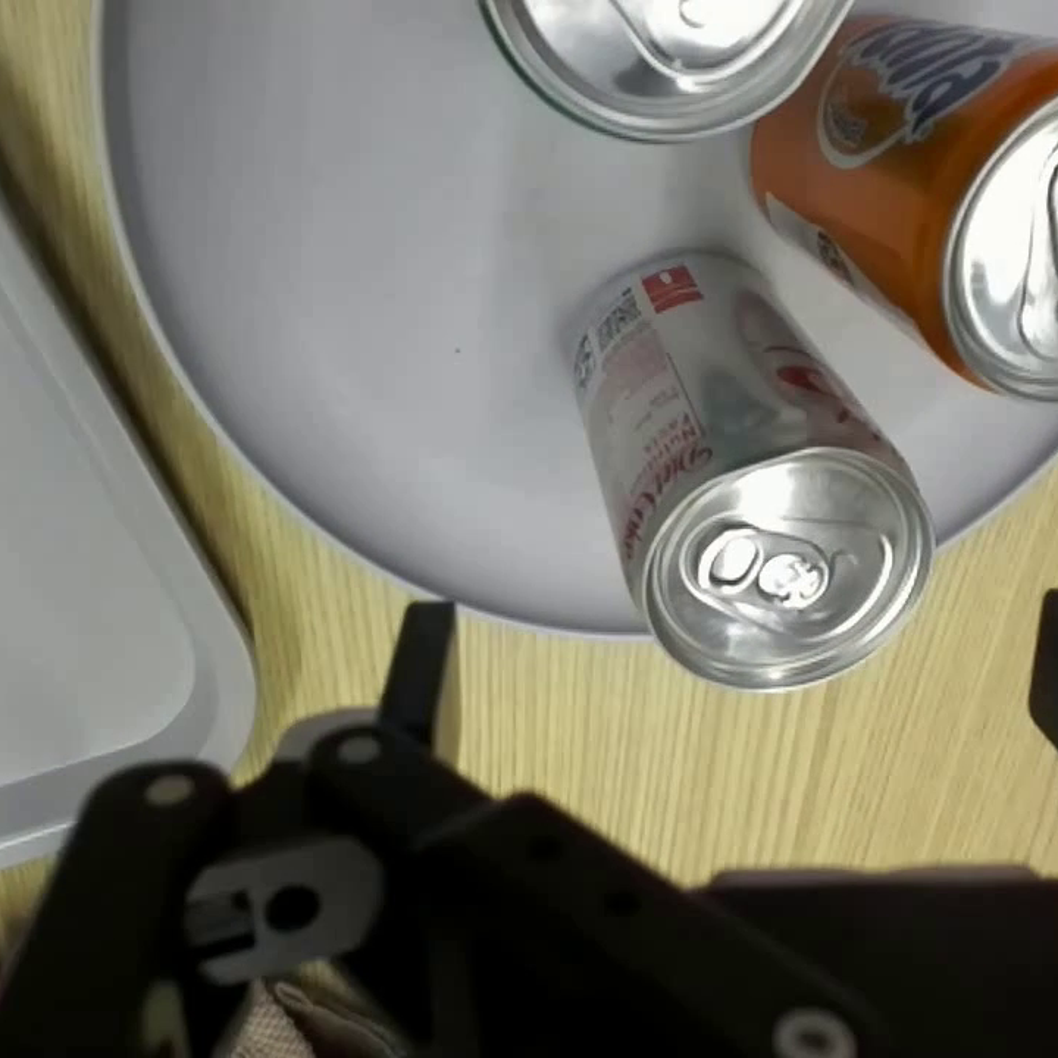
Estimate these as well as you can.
the silver Diet Coke can at (648, 388) broader than 40 mm
(Y/N)
=> Y.
The Sprite can at (685, 58) or the silver Diet Coke can at (648, 388): which one is nearer the camera?
=> The Sprite can.
